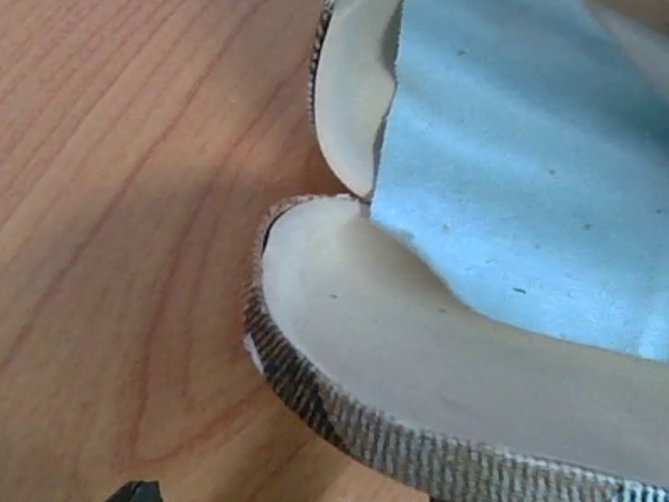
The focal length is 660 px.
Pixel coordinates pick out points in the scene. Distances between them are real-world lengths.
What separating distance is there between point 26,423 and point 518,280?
0.285 feet

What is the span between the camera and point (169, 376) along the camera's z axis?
11.2 cm

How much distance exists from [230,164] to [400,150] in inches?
1.25

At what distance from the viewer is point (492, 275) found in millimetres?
116

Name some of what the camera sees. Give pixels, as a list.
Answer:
- open case (428, 396)

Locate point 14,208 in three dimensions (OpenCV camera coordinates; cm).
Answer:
(-5.6, -0.8, 11.3)

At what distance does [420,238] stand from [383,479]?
0.142ft

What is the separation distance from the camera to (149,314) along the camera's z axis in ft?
0.373

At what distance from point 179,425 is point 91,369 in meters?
0.018

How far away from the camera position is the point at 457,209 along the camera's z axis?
0.387 ft

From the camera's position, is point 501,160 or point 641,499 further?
point 501,160

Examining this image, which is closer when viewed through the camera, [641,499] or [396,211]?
[641,499]

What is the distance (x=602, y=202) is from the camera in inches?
4.86

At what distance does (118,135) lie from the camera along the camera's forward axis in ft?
0.396

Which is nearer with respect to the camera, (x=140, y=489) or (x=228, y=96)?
(x=140, y=489)

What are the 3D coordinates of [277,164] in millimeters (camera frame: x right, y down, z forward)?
(-11, -17, 127)

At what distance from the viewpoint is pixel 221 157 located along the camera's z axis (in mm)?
125

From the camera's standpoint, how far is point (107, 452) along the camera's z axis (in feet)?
0.349
